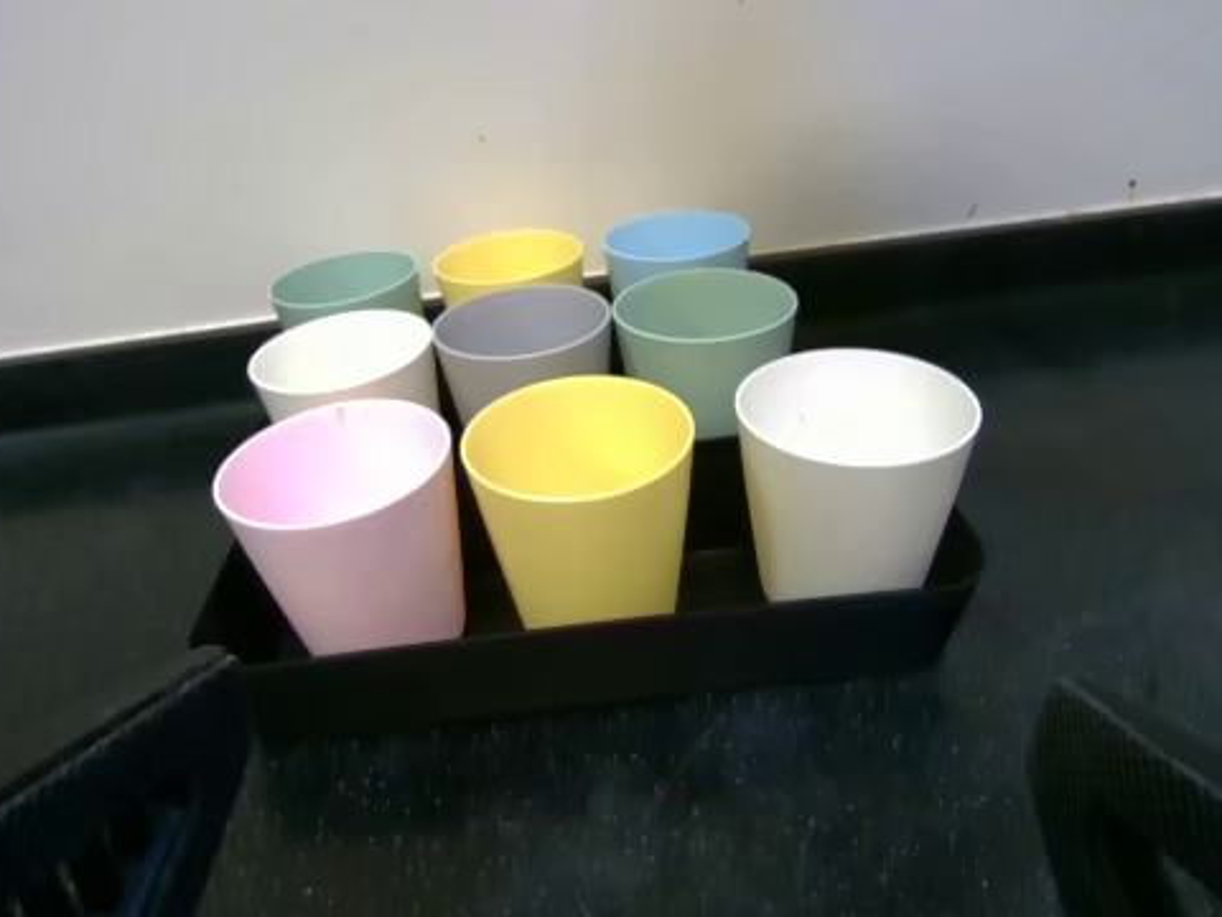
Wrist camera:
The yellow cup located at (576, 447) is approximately 6 cm in width.
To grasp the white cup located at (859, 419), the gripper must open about 7 cm.
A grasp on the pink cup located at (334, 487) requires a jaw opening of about 7 cm.
